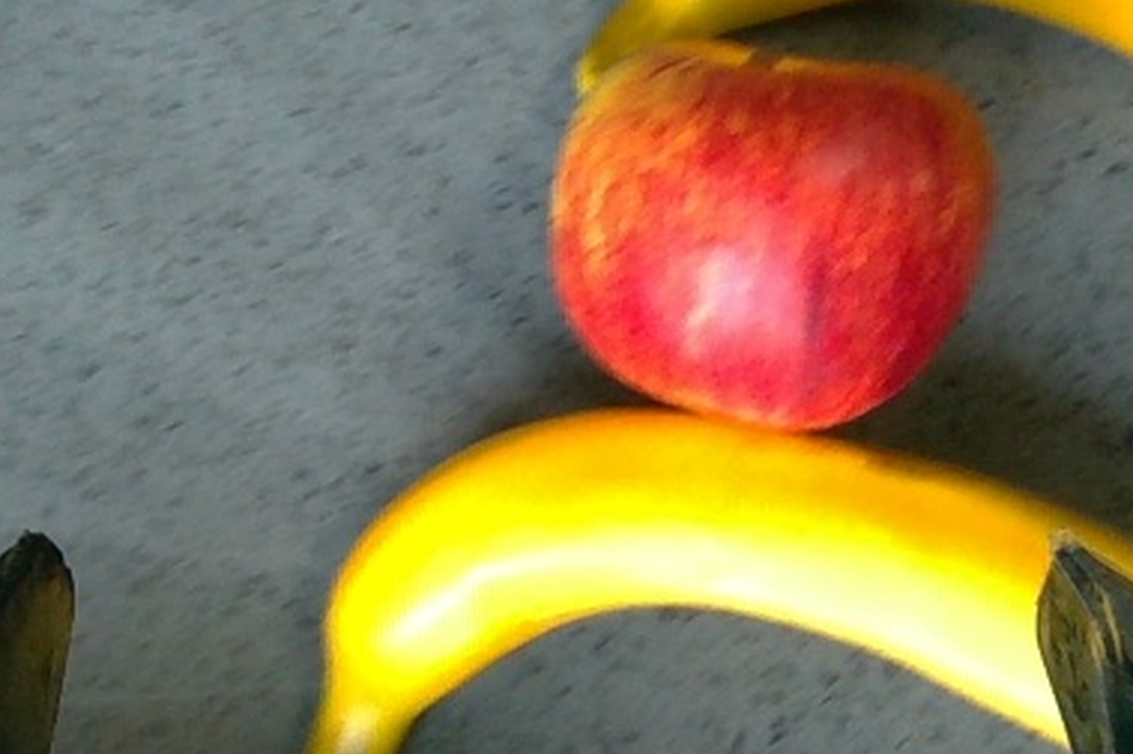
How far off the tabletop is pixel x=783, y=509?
1.6 inches
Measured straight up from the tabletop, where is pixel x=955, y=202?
2.5 inches
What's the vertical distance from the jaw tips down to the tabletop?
5.9 inches
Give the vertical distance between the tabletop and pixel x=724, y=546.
1.5 inches
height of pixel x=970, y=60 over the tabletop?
0.0 inches
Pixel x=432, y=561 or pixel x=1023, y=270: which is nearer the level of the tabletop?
Pixel x=1023, y=270
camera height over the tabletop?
9.9 inches
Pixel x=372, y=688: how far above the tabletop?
0.9 inches
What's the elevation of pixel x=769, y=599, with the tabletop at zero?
1.4 inches
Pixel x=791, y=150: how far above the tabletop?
2.9 inches
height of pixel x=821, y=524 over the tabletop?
1.5 inches
